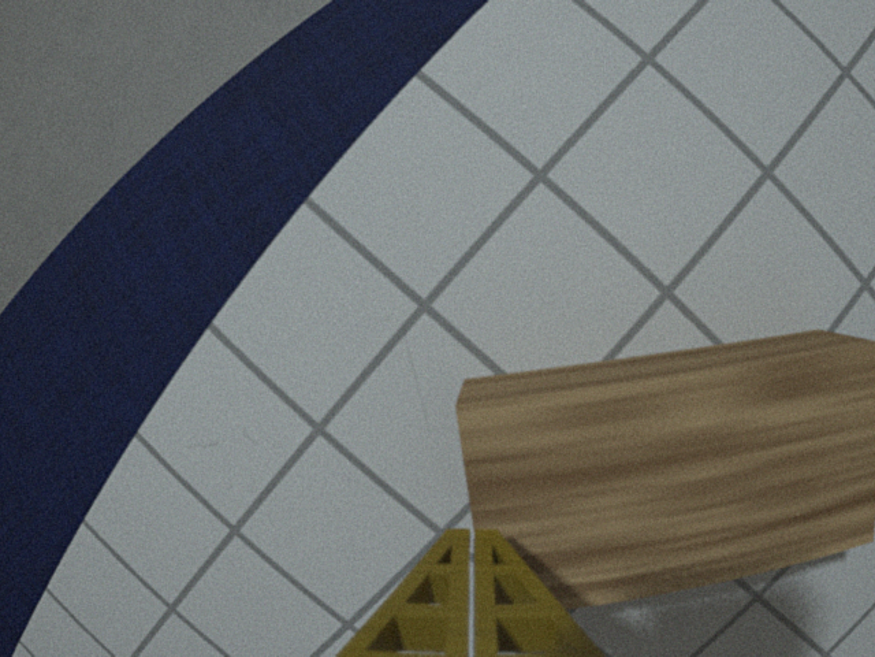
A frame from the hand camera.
(1) sideways and vertical correction to aim the gripper at pixel (790,22), in cm? Answer in JSON. Use signs: + is left and down.
Solution: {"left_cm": -9, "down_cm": -13}
(2) is the block left of the jaws
Answer in JSON.
Solution: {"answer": false}
(3) Looking at the wrist feed, should the fingers be moved up or down to point at the block? Answer in JSON.
Solution: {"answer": "up"}
(4) gripper to pixel (829,201) move?? left right up down fwd back
Give it in cm. Answer in JSON. Count left and down and forward as positive.
Solution: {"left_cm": -10, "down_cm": -7, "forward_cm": 5}
(5) Before grasping pixel (554,28), does the gripper need to go left? Answer in JSON.
Solution: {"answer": false}
